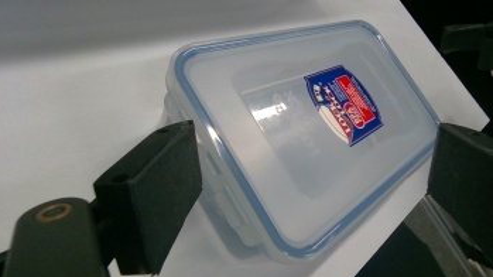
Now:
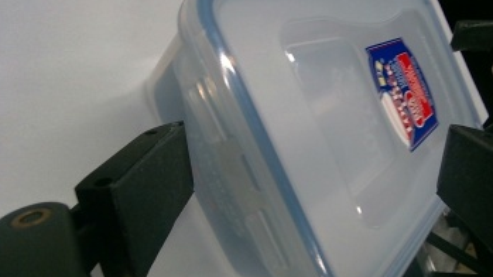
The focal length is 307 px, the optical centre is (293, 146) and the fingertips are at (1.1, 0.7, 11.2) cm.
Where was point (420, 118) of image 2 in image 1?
[360, 121]
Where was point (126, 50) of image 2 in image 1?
[143, 105]
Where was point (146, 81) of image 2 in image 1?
[157, 124]
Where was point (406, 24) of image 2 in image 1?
[348, 54]
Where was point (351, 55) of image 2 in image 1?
[290, 84]
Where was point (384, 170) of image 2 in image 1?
[324, 160]
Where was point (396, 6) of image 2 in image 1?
[338, 42]
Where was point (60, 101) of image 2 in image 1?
[101, 142]
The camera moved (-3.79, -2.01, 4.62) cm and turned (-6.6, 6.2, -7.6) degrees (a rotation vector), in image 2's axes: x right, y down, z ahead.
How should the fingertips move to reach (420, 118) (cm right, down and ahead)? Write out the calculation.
Match in image 1: (360, 121)
Lens distortion: small
With the camera's turn undone = (360, 121) rotated by (6.6, -6.2, 7.6) degrees = (332, 93)
Parallax in x = 332 - 420 = -88 px
Pixels from centre = 332 - 293 = 39 px
Depth = (focal length * move right - pixels from centre * move ahead) / parallax = (307 * (-3.79) - 39 * 4.62) / (-88) = (-1163.53 - 180.18) / (-88) = -1343.71 / (-88) = 15.3 cm
Right of the camera = (x - centre x) * depth / focal length = (420 - 293) * 15.3 / 307 = 6.3 cm
Down from the camera = (y - centre y) * depth / focal length = (118 - 146) * 15.3 / 307 = -1.4 cm
Offset = (right, down, depth) - fingertips = (6.3, -1.4, 15.3) - (1.1, 0.7, 11.2) = (5.2, -2.1, 4.1) cm
Between the fingers? no
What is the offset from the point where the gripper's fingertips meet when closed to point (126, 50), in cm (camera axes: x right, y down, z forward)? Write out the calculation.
Match in image 1: (143, 105)
Lens distortion: small
With the camera's turn undone = (143, 105) rotated by (6.6, -6.2, 7.6) degrees = (105, 41)
Parallax in x = 105 - 126 = -21 px
Pixels from centre = 105 - 293 = -188 px
Depth = (focal length * move right - pixels from centre * move ahead) / parallax = (307 * (-3.79) - (-188) * 4.62) / (-21) = (-1163.53 - (-868.56)) / (-21) = -294.97 / (-21) = 14.0 cm
Right of the camera = (x - centre x) * depth / focal length = (126 - 293) * 14.0 / 307 = -7.6 cm
Down from the camera = (y - centre y) * depth / focal length = (50 - 146) * 14.0 / 307 = -4.4 cm
Offset = (right, down, depth) - fingertips = (-7.6, -4.4, 14.0) - (1.1, 0.7, 11.2) = (-8.7, -5.1, 2.8) cm
Between the fingers? no
